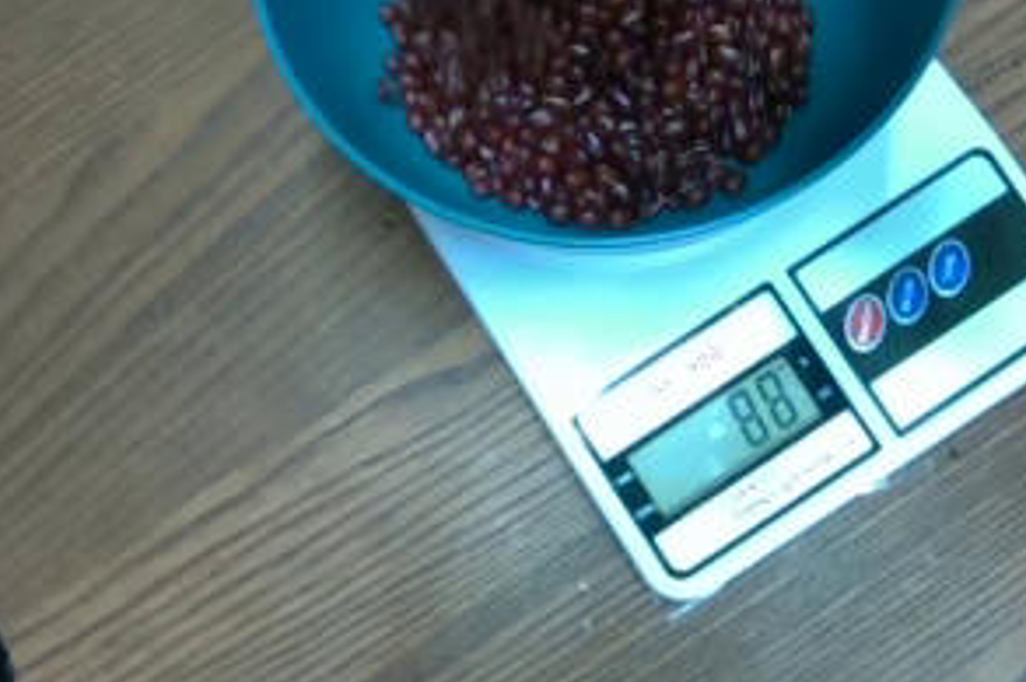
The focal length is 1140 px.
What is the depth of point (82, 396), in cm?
34.9
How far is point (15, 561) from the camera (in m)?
0.338
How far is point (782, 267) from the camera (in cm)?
32.2
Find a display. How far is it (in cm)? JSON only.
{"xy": [758, 414], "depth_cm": 31.6}
